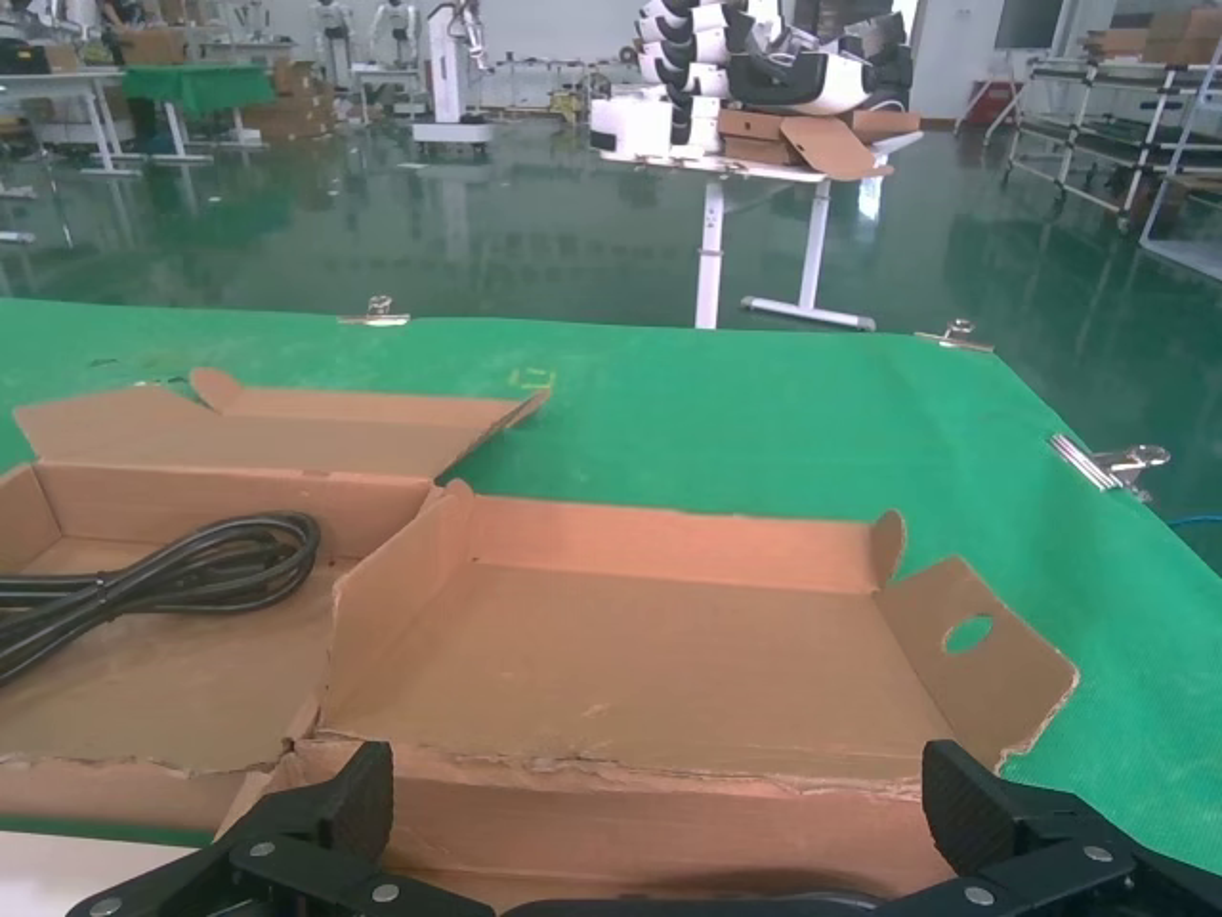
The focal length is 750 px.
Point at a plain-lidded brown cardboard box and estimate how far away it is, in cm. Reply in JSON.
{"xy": [621, 698], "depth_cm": 30.0}
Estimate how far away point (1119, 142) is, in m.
3.384
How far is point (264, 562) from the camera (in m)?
0.385
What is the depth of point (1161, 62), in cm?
342.3
